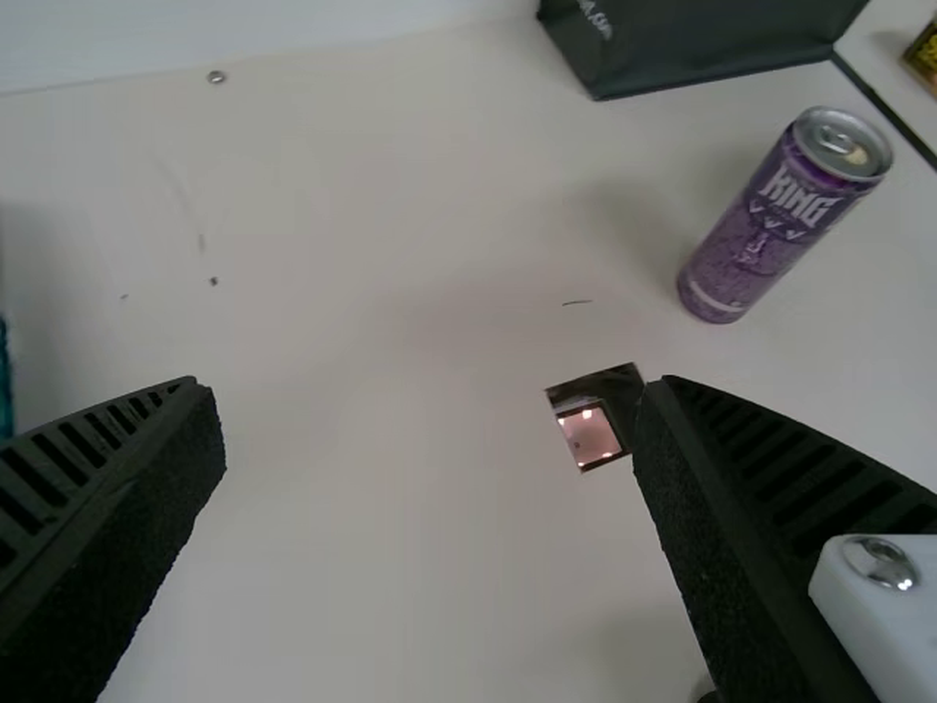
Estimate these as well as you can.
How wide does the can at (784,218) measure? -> 2.1 in.
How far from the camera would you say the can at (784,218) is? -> 12.7 in.
